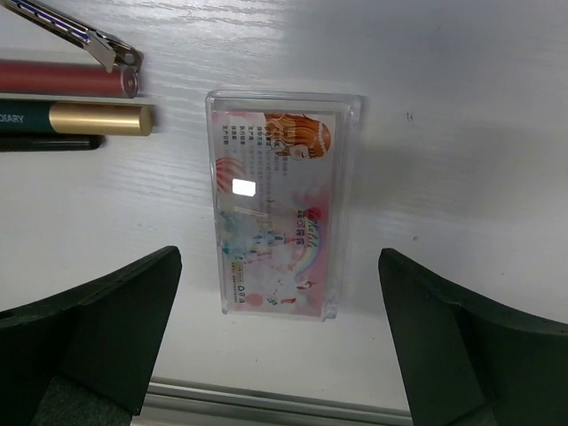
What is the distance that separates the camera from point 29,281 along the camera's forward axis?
8.02 inches

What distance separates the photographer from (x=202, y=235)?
18.3cm

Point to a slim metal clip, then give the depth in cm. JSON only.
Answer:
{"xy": [72, 27], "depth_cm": 13.7}

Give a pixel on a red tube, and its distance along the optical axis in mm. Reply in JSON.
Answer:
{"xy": [67, 79], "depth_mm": 142}

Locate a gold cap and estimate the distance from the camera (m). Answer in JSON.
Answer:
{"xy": [81, 118], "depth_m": 0.148}

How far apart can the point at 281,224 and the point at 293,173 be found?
0.03 metres

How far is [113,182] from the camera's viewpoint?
0.17 meters

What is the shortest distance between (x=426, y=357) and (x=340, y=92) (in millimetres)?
106

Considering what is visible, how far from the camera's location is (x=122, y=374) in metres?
0.10

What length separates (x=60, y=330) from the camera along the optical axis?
74 millimetres

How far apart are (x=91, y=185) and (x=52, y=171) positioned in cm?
2.0

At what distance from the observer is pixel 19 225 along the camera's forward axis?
0.19 meters

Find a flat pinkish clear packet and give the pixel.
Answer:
(280,204)

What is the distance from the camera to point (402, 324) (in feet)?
0.39

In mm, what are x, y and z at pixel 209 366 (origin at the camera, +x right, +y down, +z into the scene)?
(-54, 103, 229)

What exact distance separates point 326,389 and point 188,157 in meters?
0.18

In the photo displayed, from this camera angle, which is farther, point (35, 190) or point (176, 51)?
point (35, 190)

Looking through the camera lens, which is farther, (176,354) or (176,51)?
(176,354)

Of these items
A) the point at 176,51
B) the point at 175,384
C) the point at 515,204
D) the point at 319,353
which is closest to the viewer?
the point at 176,51

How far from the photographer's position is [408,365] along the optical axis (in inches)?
4.45

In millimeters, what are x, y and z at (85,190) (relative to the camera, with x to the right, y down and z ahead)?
(-104, -10, 174)
